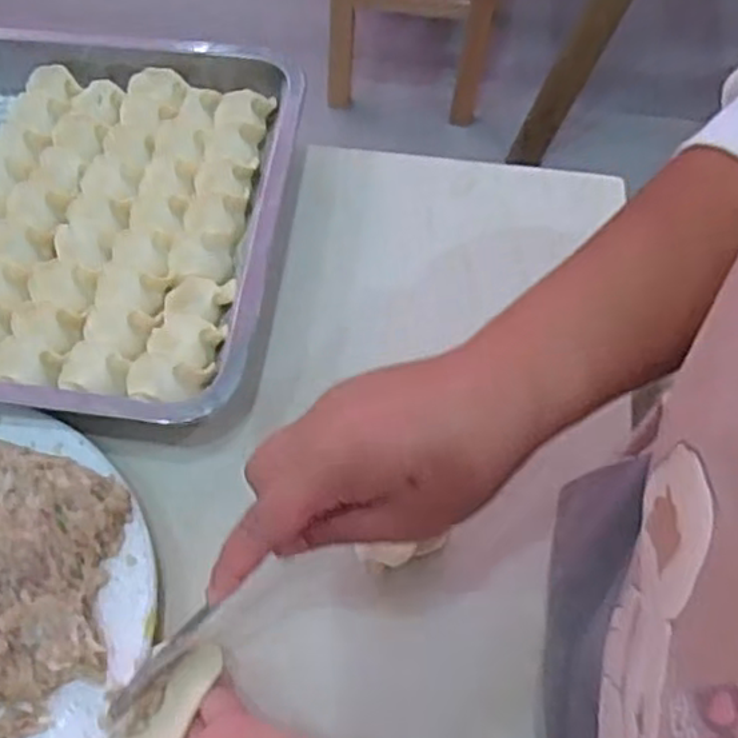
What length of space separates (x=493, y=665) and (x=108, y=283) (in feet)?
0.938

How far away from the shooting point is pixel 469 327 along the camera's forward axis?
1.610 feet

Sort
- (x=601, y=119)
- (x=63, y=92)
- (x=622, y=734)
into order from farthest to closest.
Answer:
(x=601, y=119), (x=63, y=92), (x=622, y=734)

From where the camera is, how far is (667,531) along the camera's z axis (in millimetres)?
209

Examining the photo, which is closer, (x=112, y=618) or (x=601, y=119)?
(x=112, y=618)

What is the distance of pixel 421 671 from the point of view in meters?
0.385

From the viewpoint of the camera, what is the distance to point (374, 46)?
1641 millimetres

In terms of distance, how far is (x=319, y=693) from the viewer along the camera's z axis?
1.227 feet

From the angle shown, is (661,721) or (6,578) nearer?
(661,721)

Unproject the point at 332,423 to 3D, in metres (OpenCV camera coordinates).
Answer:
(-0.015, 0.022, 0.331)

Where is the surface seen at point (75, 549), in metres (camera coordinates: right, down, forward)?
(-0.137, 0.084, 0.367)

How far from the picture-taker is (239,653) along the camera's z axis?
37.7 cm

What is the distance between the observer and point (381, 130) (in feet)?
5.627

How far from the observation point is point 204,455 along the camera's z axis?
42.9 cm

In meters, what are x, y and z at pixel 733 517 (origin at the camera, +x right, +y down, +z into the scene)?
(0.072, 0.031, 0.182)

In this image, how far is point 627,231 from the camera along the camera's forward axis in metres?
0.341

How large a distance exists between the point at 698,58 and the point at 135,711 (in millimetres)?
1813

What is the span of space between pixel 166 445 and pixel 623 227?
0.792ft

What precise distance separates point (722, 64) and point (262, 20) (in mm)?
933

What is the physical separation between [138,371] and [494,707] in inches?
9.39

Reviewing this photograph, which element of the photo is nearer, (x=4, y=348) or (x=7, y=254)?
(x=4, y=348)

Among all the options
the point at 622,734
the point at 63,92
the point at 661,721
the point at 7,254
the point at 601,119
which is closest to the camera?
the point at 661,721

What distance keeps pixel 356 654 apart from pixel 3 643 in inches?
6.35
